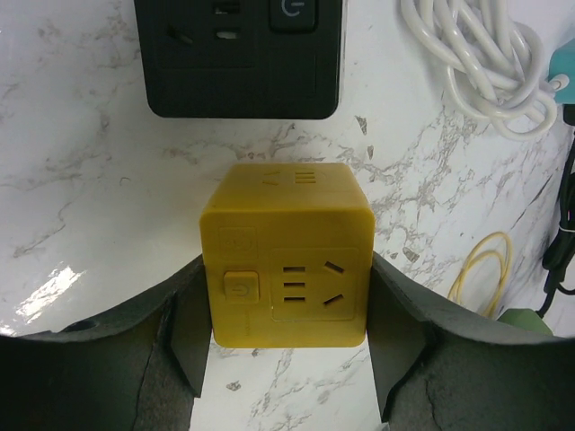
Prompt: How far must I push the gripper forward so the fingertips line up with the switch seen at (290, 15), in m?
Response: 0.018

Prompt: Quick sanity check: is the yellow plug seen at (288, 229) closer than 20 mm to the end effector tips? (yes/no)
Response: no

